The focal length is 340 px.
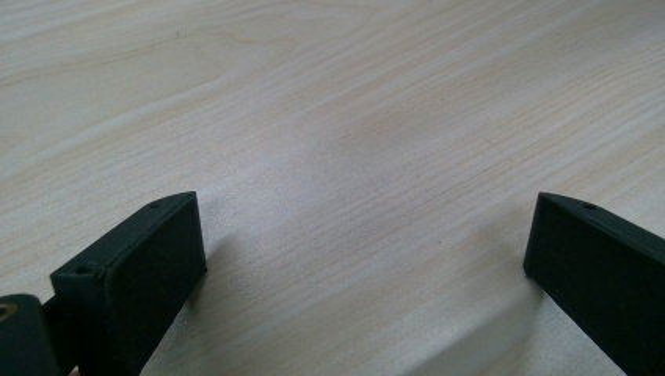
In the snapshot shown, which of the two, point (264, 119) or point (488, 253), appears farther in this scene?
point (264, 119)

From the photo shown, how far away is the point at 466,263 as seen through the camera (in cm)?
9.8

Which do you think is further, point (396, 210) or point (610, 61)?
point (610, 61)

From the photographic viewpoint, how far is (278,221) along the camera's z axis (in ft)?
0.34

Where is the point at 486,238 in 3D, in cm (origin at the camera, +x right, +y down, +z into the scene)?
(4.7, 1.6, 10.1)

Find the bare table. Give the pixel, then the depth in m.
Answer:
(328, 118), 0.121 m

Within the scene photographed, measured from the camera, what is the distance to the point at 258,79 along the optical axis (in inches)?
5.09

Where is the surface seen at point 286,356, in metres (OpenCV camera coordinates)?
(-0.012, 0.044, 0.088)

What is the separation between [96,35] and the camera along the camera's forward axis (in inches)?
5.53

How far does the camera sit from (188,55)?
0.14m

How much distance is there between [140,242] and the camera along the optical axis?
0.06 metres

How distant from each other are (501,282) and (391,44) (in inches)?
3.83

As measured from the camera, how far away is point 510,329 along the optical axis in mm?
91

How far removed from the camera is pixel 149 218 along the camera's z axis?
70 mm

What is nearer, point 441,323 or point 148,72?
point 441,323

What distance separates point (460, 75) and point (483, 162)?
0.04m

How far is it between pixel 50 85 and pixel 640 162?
0.21 m

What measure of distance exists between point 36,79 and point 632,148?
0.717ft
